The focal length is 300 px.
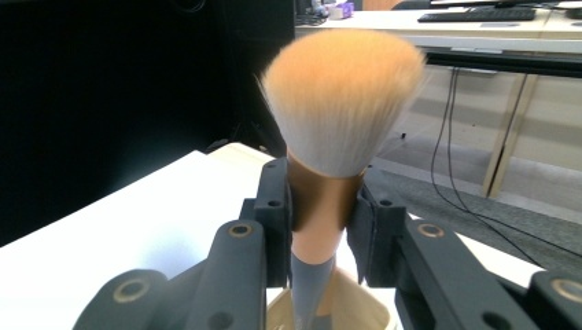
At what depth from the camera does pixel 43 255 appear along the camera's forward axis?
44.1 cm

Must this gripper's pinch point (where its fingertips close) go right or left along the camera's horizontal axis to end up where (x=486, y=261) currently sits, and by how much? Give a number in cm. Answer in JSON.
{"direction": "right", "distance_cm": 23.9}

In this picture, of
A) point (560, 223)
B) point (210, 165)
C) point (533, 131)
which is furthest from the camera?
point (560, 223)

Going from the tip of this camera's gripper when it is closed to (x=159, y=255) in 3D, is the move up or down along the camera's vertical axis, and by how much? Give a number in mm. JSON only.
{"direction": "down", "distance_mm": 121}

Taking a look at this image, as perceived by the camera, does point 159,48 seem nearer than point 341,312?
No

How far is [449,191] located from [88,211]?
150.9 cm

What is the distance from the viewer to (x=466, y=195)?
4.750ft

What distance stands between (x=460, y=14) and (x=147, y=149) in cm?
155.2

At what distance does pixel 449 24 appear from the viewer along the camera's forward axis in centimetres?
123.2

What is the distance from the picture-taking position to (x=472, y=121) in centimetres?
126.5

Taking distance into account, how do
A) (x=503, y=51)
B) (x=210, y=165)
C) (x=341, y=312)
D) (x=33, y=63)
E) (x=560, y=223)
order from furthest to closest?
(x=560, y=223)
(x=33, y=63)
(x=503, y=51)
(x=210, y=165)
(x=341, y=312)

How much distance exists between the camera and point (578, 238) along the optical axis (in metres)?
1.180

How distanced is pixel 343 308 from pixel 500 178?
4.599 ft

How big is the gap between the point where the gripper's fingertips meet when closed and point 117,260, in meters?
0.416

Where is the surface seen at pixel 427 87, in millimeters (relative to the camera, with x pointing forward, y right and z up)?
(1311, 606, 339)

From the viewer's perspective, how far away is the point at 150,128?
1.388m

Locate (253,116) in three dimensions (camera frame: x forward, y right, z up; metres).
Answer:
(1.632, -0.202, 0.262)

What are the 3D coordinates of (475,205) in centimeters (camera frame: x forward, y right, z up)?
(139.0, 86.9, -19.3)

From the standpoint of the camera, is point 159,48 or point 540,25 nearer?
point 540,25

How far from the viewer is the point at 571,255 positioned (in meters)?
1.124

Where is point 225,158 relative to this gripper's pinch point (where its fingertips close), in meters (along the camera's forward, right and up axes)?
(0.550, -0.152, 0.019)

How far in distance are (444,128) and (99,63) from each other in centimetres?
147.1

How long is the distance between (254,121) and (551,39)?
4.132 feet

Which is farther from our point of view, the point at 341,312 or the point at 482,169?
the point at 482,169

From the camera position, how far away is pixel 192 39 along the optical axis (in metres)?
1.455

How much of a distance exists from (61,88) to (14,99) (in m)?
0.137

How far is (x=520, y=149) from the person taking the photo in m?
1.209
